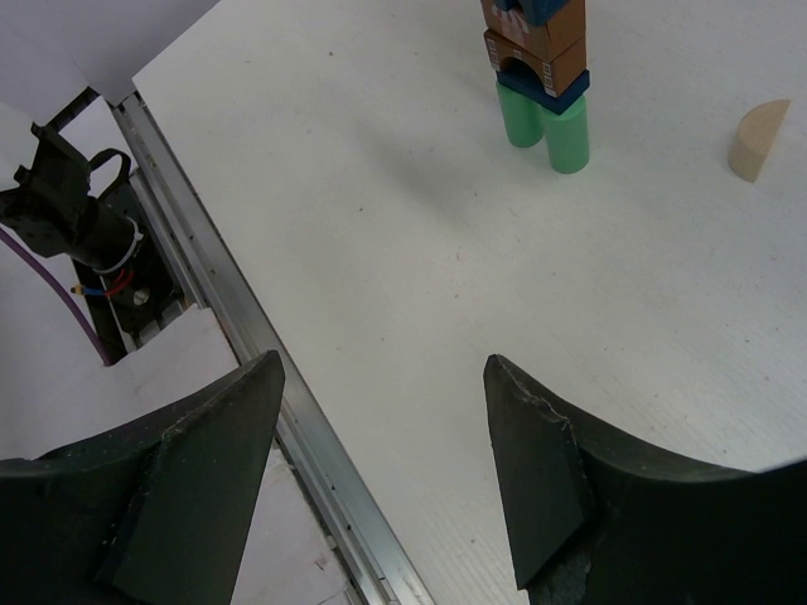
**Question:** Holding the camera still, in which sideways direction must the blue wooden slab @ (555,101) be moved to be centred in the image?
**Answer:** left

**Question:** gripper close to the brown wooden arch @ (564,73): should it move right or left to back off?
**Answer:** left

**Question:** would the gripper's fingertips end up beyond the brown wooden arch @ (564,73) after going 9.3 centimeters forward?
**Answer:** no

